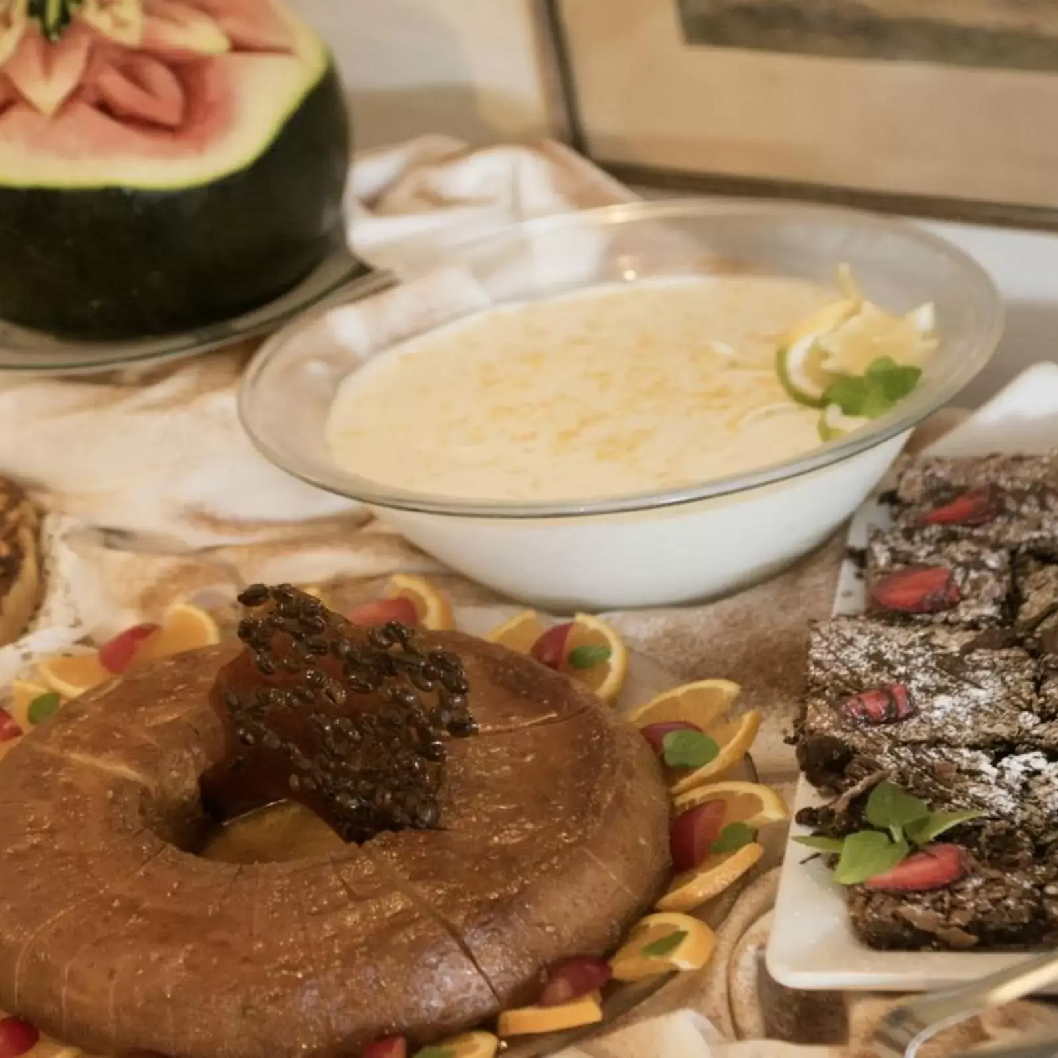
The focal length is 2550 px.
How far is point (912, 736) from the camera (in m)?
0.81
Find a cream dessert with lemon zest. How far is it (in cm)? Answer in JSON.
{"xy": [624, 391], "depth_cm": 100.5}
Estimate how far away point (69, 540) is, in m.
1.09
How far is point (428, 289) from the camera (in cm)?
109.3
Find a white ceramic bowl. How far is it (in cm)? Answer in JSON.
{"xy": [640, 522], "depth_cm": 91.4}
